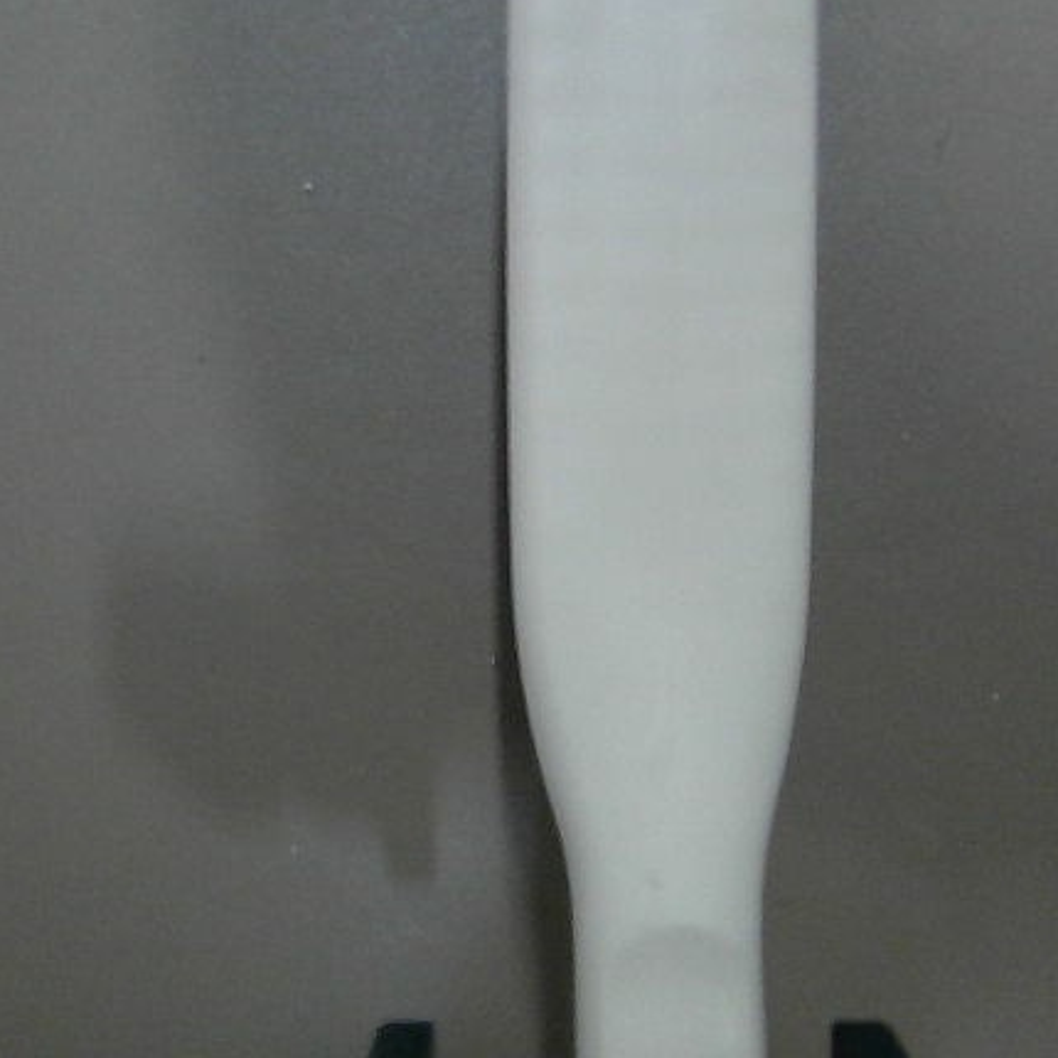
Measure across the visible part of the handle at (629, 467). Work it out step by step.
True size ≈ 4.3 cm
Edge pixels: (510, 467), (813, 467)
Apparent size = 813 - 510 = 303 px
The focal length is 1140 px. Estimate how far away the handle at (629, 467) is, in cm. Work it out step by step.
Depth = focal length · true size / apparent size = 1140 · 4.3 / 303 = 16.2 cm
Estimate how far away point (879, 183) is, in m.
0.198
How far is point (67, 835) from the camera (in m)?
0.199
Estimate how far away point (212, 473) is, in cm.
19.8
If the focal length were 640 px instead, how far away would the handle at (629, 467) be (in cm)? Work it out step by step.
Depth = focal length · true size / apparent size = 640 · 4.3 / 303 = 9.1 cm
